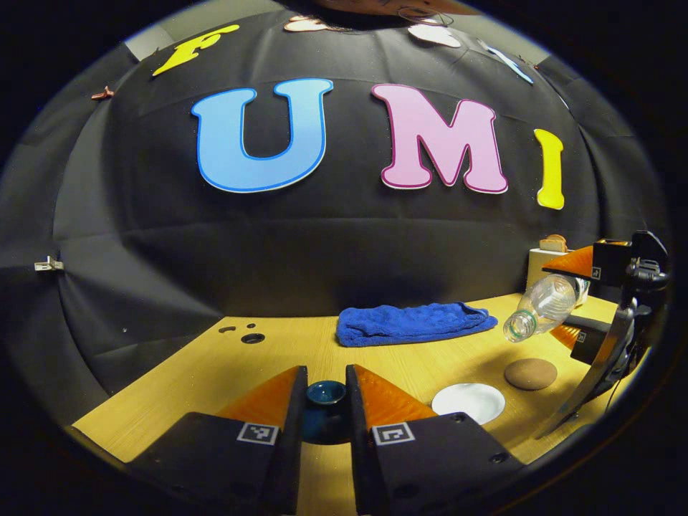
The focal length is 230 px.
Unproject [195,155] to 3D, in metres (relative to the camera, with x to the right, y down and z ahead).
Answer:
(-0.327, -0.269, 0.389)

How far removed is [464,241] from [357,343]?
1.266 feet

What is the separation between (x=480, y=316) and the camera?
434 millimetres

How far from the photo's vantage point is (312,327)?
0.534 metres

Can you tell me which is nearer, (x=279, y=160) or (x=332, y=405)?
(x=332, y=405)

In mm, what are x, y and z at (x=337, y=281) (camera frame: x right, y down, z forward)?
(-16, 63, 545)

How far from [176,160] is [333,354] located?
59.9 cm

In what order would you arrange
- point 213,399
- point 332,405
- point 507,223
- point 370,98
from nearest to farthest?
1. point 332,405
2. point 213,399
3. point 370,98
4. point 507,223

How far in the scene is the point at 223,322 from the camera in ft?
1.803

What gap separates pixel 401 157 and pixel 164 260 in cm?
64.8

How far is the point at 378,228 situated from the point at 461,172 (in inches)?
10.61

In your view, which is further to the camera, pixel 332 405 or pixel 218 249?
pixel 218 249

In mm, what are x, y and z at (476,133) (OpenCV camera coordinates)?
(353, -361, 436)

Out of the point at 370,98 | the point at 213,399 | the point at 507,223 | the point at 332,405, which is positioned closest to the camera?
the point at 332,405

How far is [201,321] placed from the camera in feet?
1.809

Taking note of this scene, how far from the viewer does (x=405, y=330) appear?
0.465 m

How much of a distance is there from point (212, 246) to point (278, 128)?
0.340 metres

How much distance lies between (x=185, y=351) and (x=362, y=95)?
2.512ft

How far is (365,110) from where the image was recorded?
1.365 feet

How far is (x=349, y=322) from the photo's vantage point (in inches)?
19.05

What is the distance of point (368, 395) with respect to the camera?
99 millimetres

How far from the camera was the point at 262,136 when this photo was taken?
400 millimetres

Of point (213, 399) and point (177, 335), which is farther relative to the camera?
point (177, 335)
